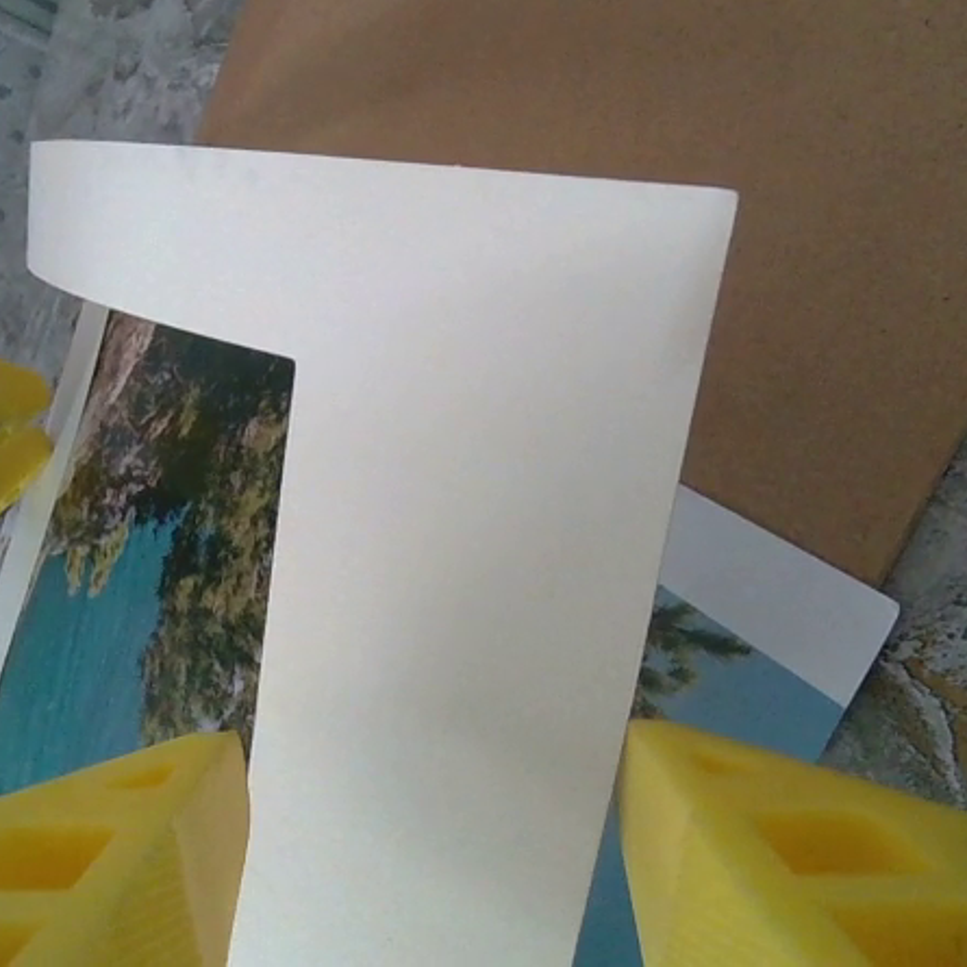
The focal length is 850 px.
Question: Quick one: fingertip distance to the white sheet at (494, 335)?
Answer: Around 4.8 centimetres.

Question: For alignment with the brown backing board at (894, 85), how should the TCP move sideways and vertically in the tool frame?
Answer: Right by 7.1 centimetres, up by 6.7 centimetres.

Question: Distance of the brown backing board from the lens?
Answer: Around 12.8 centimetres.

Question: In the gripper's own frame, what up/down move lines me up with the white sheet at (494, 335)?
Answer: Up by 4.4 centimetres.

